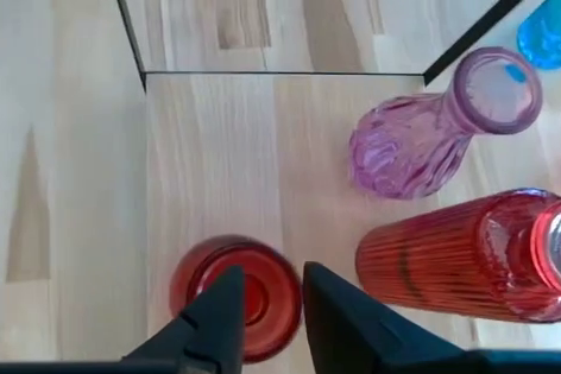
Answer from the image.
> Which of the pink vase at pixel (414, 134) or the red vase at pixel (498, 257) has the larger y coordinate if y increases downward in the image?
The red vase
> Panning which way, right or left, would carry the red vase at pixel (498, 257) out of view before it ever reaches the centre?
Left
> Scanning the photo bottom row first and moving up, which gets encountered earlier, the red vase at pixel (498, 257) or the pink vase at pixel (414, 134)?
The red vase
